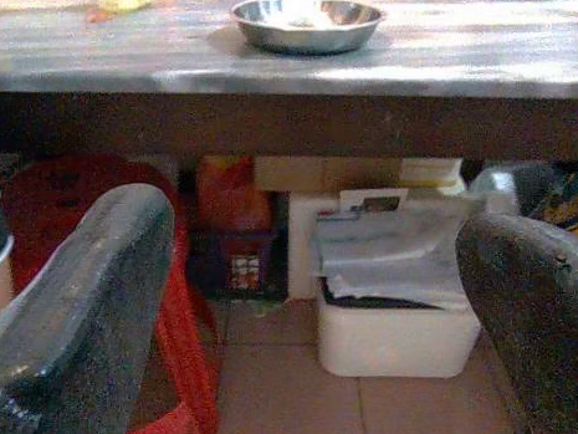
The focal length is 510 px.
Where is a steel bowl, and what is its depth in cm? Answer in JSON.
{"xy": [311, 34], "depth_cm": 46.9}
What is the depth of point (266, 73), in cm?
45.1
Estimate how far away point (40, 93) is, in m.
0.46
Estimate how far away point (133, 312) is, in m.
0.08
